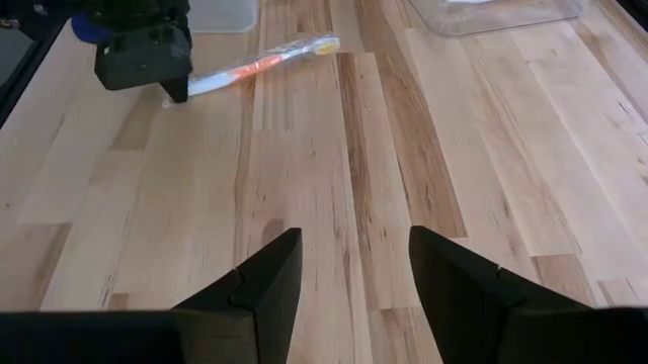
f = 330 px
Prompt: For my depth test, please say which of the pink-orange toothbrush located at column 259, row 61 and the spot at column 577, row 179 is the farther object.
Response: pink-orange toothbrush located at column 259, row 61

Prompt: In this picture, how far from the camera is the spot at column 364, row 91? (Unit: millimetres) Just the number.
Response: 343

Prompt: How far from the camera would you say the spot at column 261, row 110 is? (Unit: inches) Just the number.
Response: 13

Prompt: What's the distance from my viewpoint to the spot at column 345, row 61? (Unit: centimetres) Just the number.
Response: 37

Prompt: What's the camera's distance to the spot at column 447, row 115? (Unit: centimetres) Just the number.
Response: 33

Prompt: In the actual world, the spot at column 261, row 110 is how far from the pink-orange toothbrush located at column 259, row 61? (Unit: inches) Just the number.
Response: 3

